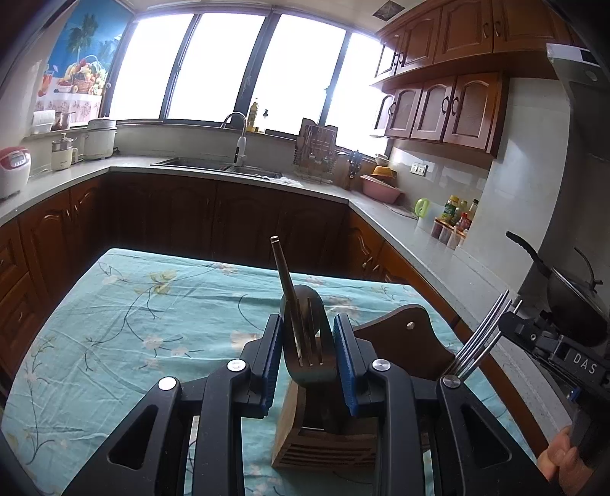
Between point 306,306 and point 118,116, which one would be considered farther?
point 118,116

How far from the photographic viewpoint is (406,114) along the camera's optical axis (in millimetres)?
1390

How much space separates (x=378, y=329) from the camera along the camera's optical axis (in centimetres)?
16.7

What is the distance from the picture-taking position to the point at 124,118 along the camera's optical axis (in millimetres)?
1313

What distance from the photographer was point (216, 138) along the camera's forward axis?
1443mm

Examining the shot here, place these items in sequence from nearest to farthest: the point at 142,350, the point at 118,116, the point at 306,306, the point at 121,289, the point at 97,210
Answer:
the point at 306,306, the point at 142,350, the point at 121,289, the point at 97,210, the point at 118,116

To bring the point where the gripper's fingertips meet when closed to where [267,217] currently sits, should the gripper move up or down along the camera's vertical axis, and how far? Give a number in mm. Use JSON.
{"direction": "up", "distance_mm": 235}

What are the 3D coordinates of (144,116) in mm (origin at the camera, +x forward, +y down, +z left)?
(1384, -1134, 1281)

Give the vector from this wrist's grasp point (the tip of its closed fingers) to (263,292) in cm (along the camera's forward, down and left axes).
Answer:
(27.1, 2.0, 7.1)

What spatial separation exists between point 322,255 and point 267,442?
1.114 meters

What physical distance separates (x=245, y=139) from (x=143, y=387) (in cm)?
155.1

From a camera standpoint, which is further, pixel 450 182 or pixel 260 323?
pixel 450 182

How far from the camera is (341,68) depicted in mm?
1359

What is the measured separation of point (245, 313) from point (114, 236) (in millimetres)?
1282

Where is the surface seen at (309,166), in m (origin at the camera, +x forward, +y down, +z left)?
(1.530, -0.611, -0.019)

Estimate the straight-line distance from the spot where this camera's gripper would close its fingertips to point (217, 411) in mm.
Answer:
79

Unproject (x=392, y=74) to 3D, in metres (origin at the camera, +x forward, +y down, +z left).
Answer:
(1.297, -1.307, -0.609)

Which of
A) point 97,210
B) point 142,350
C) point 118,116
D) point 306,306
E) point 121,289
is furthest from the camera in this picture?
point 118,116

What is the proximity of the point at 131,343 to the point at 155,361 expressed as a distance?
4.2 centimetres

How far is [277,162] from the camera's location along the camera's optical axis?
5.020 ft

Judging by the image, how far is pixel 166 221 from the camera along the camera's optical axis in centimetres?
110.5

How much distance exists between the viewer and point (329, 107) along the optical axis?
58.74 inches

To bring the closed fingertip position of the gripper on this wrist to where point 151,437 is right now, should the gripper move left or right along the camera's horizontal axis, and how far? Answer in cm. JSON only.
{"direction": "left", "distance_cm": 4.1}

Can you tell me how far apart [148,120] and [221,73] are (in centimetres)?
66.3

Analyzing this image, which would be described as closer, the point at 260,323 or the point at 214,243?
the point at 260,323

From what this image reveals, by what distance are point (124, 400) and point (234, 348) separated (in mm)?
152

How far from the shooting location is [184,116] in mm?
1435
